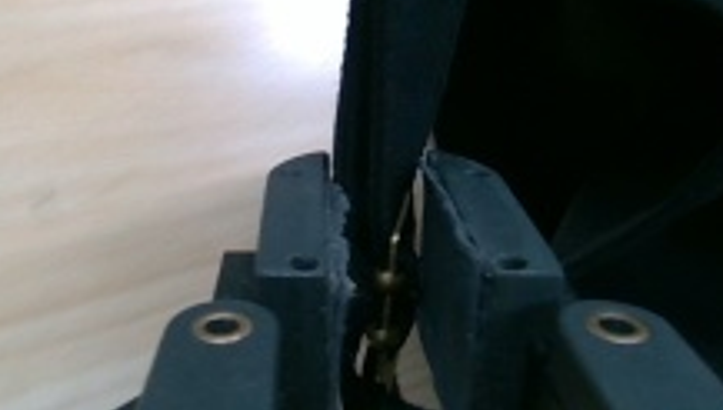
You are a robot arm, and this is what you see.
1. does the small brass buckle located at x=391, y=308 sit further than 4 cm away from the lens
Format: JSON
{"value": true}
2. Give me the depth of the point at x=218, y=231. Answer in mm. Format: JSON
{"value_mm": 241}
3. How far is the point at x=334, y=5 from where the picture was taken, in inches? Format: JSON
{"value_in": 13.3}
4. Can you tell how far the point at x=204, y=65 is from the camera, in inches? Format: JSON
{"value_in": 11.4}
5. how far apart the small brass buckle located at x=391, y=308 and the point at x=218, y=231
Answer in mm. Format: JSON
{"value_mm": 152}
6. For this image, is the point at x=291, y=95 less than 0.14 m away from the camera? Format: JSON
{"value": false}
